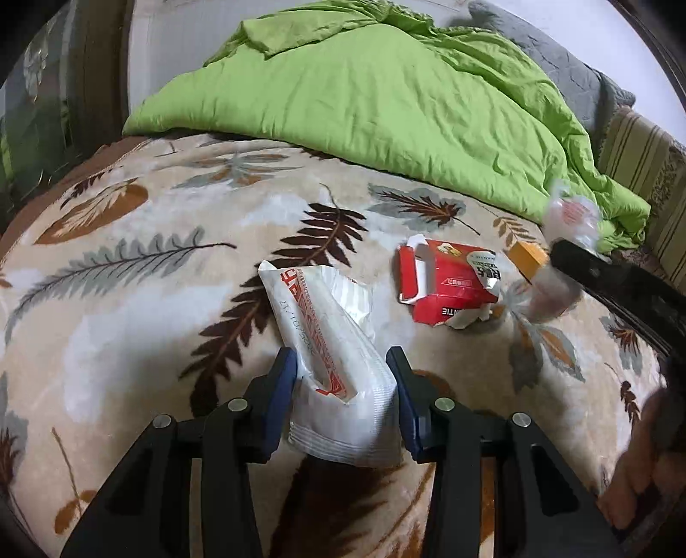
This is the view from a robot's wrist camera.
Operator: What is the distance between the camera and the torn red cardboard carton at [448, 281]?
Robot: It's about 18.4cm away.
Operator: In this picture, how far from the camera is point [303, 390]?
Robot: The depth is 10.1cm.
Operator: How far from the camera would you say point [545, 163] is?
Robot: It's roughly 42.7cm from the lens.
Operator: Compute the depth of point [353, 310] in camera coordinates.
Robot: The camera is 14.5cm from point [353, 310].
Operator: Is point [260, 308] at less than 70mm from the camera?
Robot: no
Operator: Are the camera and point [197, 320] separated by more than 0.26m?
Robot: no
